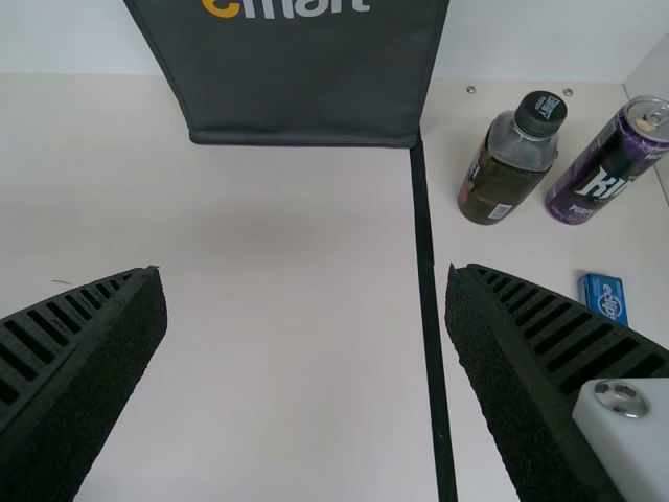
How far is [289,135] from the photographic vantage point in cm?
52.9

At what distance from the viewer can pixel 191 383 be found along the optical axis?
41.7cm

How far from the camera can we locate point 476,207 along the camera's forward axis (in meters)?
0.465

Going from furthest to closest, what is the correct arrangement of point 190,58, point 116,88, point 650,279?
1. point 116,88
2. point 650,279
3. point 190,58

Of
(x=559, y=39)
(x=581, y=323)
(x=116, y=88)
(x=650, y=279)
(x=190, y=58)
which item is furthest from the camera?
(x=116, y=88)

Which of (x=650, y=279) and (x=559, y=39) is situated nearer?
(x=650, y=279)

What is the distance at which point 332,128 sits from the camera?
0.517m

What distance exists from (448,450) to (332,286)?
201mm

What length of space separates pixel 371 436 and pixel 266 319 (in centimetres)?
16.0

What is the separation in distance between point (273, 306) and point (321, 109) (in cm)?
23.9

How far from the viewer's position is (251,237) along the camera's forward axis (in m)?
0.486

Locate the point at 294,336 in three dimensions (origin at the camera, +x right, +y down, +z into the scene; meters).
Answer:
(-0.044, 0.091, 0.438)

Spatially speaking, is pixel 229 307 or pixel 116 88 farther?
pixel 116 88

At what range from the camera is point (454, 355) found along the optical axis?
43.1 centimetres

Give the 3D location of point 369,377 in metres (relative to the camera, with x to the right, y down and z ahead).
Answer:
(0.035, 0.130, 0.421)

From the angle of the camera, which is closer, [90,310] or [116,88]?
[90,310]

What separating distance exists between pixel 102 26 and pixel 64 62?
10.0 cm

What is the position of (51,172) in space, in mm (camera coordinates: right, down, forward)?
(-365, -101, 523)

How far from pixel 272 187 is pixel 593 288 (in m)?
0.385

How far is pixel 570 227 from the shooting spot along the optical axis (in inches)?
19.51

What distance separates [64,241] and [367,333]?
372mm

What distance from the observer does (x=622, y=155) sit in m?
0.386

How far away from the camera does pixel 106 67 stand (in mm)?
584
